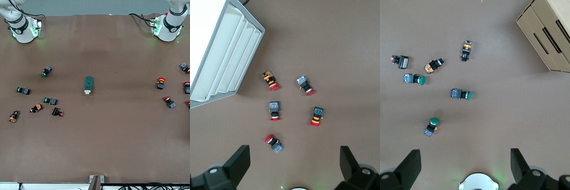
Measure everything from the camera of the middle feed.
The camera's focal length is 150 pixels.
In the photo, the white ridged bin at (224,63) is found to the left of the gripper.
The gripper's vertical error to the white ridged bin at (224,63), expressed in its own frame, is 13 cm up.
